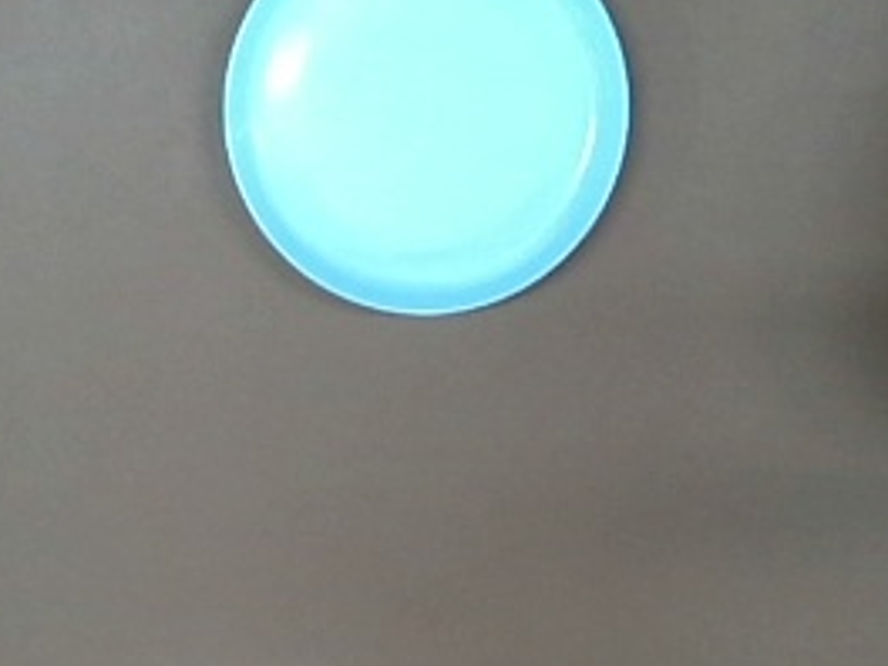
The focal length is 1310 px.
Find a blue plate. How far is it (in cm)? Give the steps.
Location: (428, 68)
Opposite edges: (227, 109), (627, 109)
Span in the image = 627 - 227 = 400 px
Actual span: about 18.4 cm
Distance = focal length * actual span / span in the image = 1310 * 18.4 / 400 = 60.3 cm
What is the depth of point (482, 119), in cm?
60.6
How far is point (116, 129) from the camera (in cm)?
62.0
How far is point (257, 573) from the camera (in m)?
0.66
